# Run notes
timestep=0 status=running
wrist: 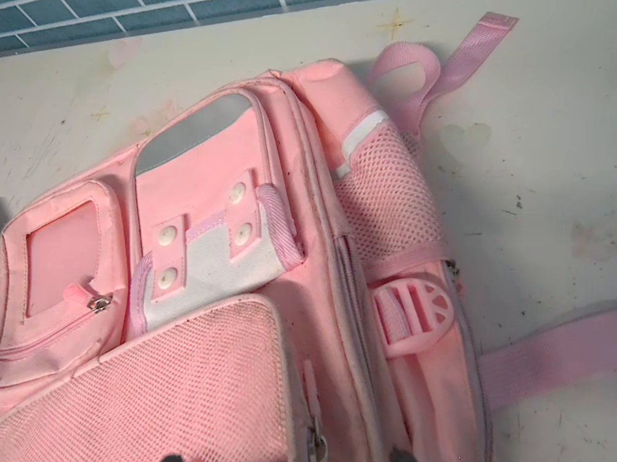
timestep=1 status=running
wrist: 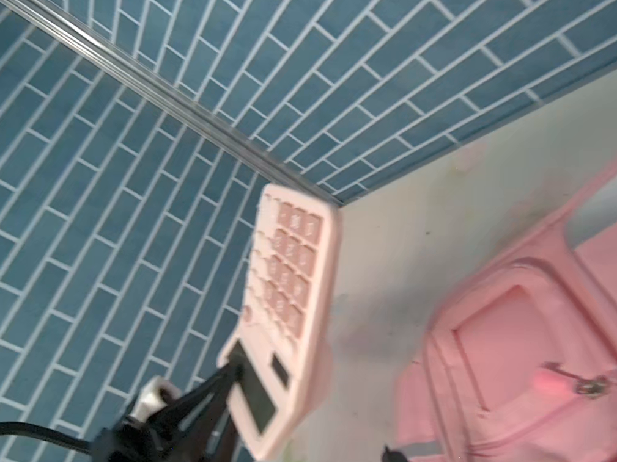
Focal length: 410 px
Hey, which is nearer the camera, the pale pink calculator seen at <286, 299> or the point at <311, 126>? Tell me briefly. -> It looks like the pale pink calculator seen at <286, 299> is nearer.
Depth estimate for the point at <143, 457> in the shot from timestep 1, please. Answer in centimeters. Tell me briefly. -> Estimated at 26.6 centimeters.
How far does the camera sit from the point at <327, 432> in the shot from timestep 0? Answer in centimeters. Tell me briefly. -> It's about 17.3 centimeters away.
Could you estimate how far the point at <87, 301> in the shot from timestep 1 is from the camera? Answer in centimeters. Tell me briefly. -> Around 63.3 centimeters.
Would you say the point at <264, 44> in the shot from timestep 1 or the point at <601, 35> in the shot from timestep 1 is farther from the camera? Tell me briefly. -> I'd go with the point at <264, 44> in the shot from timestep 1.
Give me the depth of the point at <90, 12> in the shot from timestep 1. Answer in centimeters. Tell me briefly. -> Maybe 66.8 centimeters.
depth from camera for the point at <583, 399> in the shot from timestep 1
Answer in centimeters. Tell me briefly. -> 27.0 centimeters.
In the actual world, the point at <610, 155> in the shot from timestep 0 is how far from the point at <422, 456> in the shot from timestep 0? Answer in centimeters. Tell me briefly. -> About 21.2 centimeters, straight-line.
